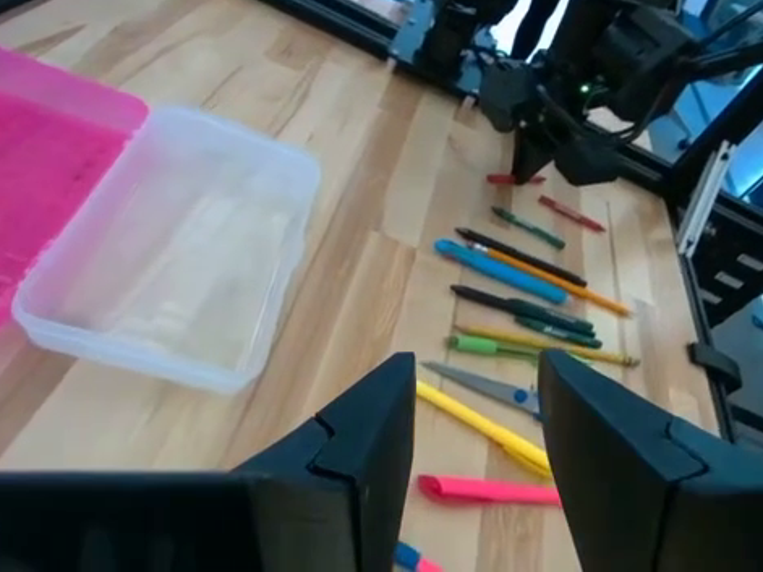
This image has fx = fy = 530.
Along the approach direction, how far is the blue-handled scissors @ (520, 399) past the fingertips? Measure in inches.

10.0

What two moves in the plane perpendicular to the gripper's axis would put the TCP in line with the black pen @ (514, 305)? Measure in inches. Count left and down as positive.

-2.4, +4.8

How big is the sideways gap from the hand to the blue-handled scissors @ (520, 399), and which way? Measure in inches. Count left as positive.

-2.2

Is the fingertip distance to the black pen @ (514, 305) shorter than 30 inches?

yes

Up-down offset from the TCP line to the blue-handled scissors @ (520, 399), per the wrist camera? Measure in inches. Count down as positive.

+6.5

